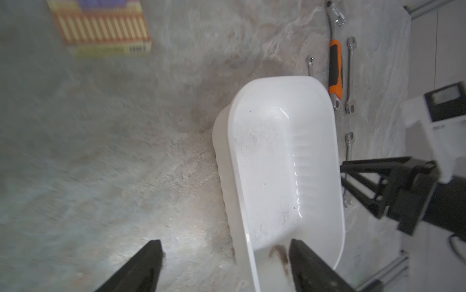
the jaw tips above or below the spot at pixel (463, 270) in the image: Above.
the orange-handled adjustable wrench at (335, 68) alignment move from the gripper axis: 0.190 meters to the right and 0.077 meters up.
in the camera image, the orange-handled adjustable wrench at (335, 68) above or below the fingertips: Above.
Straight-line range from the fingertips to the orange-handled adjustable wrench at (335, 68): 0.327 meters.
